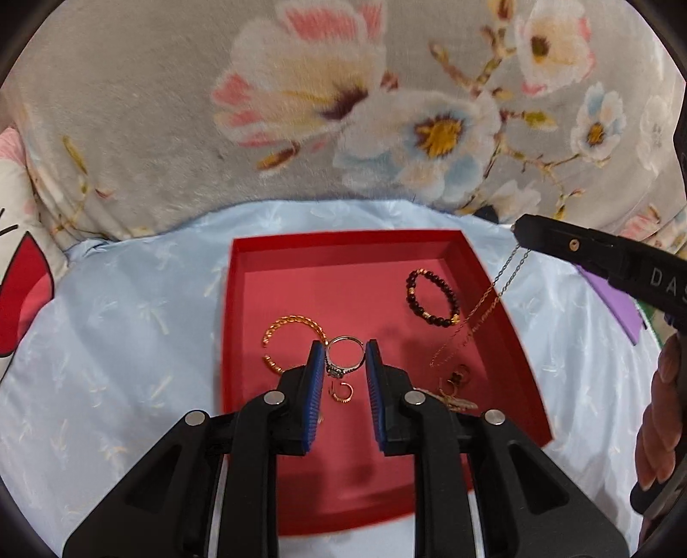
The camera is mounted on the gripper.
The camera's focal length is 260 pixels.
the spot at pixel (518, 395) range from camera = 7.3 inches
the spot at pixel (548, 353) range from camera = 9.8 inches
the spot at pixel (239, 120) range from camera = 9.1 inches
